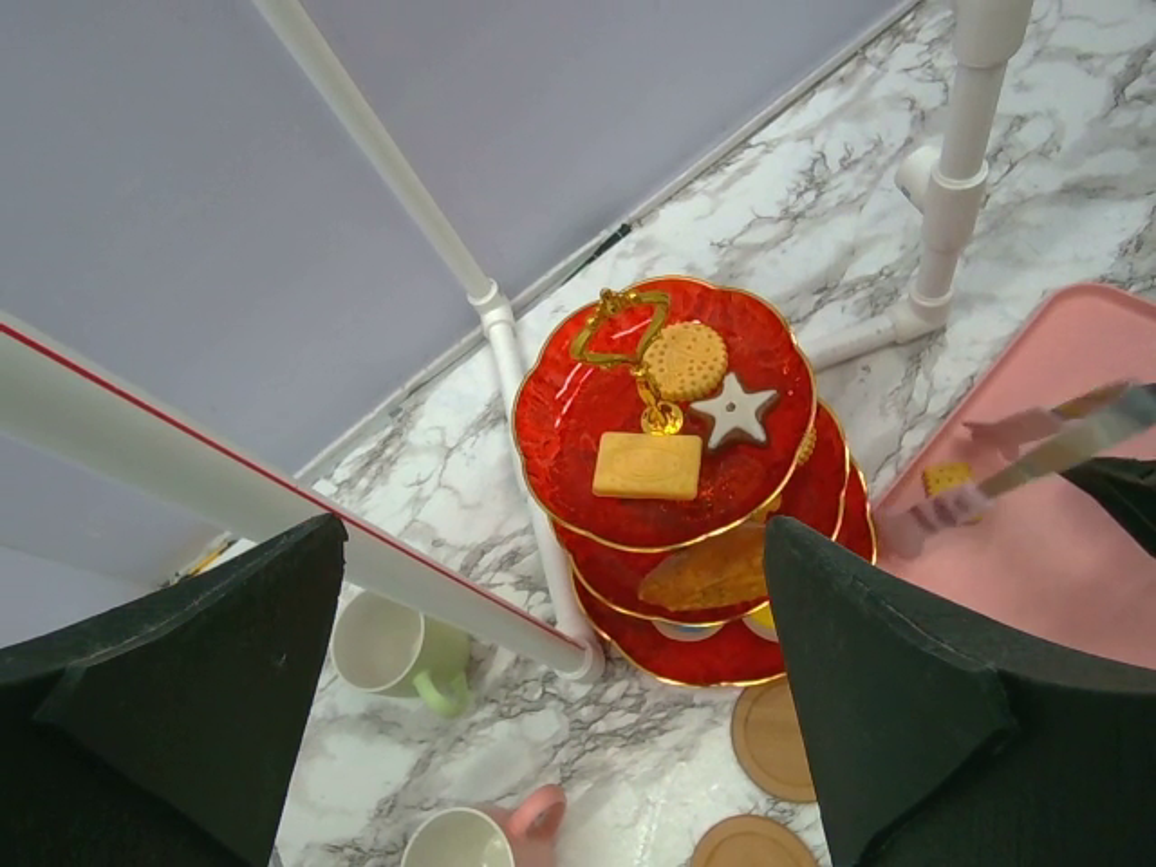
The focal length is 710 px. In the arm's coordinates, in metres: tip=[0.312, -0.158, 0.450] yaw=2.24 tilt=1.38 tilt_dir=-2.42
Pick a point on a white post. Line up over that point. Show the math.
White post: pixel (62, 405)
Going straight down, the gripper lands at: (754, 740)
Offset right in the picture ≈ -0.111 m
Offset up in the picture ≈ 0.032 m
Picture right, in the arm's axes = (cos(yaw), sin(yaw)) = (cos(2.24), sin(2.24)) = (-0.620, 0.784)
Picture up, in the arm's axes = (-sin(yaw), cos(yaw)) = (-0.784, -0.620)
Move = offset right × picture right + offset up × picture up = -0.111 × (-0.620, 0.784) + 0.032 × (-0.784, -0.620) = (0.044, -0.107) m
New position = tip + move = (0.312, -0.158) + (0.044, -0.107) = (0.356, -0.265) m
Length of the move = √(0.044² + (-0.107)²) = 0.116 m
Lined up before moving (within 0.02 m)? 0.116 ≥ 0.02, so no
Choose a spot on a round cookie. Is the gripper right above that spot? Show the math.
Round cookie: pixel (683, 360)
Going straight down, the gripper lands at: (754, 740)
Offset right in the picture ≈ 0.005 m, ignoring height (the point only appears left of the landing spot because of the viewpoint)
Offset up in the picture ≈ 0.172 m
Picture right, in the arm's axes = (cos(yaw), sin(yaw)) = (cos(2.24), sin(2.24)) = (-0.620, 0.784)
Picture up, in the arm's axes = (-sin(yaw), cos(yaw)) = (-0.784, -0.620)
Move = offset right × picture right + offset up × picture up = 0.005 × (-0.620, 0.784) + 0.172 × (-0.784, -0.620) = (-0.138, -0.103) m
New position = tip + move = (0.312, -0.158) + (-0.138, -0.103) = (0.174, -0.261) m
Length of the move = √((-0.138)² + (-0.103)²) = 0.172 m
Lined up (within 0.02 m)? 0.172 ≥ 0.02, so no
